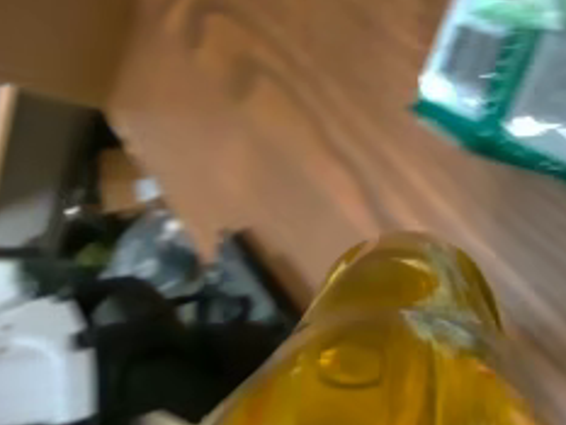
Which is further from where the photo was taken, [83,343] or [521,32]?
[83,343]

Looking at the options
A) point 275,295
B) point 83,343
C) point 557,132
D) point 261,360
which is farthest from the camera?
point 275,295

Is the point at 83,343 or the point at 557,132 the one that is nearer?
the point at 557,132

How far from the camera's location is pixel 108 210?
246.1 centimetres

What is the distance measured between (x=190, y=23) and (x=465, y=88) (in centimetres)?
44.0

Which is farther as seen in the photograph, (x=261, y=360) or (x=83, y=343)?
(x=261, y=360)

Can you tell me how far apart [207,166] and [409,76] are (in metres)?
0.287

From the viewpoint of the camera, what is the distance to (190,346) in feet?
1.542

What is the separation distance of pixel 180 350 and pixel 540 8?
27.2 cm

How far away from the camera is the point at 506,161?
1.331 ft

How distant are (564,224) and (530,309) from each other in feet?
0.159

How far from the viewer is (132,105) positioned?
3.049 feet

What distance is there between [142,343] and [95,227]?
7.415ft

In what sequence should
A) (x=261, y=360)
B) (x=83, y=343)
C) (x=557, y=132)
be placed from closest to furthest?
(x=557, y=132) → (x=83, y=343) → (x=261, y=360)

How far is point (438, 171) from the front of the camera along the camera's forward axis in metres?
0.470

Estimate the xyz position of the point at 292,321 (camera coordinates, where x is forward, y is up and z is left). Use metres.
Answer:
(0.567, -0.079, -0.009)

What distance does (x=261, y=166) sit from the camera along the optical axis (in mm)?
657

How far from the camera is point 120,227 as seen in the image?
2.468m

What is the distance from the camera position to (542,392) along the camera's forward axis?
1.265 ft

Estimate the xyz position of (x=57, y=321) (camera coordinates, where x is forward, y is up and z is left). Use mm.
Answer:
(465, -63, 127)

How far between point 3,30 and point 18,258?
6.241 feet

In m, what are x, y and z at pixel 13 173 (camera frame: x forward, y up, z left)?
(2.512, 0.114, 0.809)

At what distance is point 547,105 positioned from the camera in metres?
0.388
